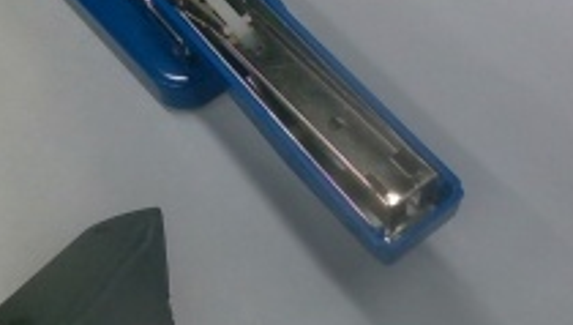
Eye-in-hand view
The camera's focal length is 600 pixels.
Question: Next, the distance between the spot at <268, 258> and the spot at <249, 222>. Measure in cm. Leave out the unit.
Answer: 1.2

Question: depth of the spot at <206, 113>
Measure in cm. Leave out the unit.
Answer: 18.7

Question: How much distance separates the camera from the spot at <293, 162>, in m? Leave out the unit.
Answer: 0.146

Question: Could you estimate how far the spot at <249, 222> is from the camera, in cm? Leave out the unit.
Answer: 16.7

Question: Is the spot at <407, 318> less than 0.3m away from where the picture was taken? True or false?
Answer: True

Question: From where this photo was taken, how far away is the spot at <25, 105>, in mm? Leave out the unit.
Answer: 197

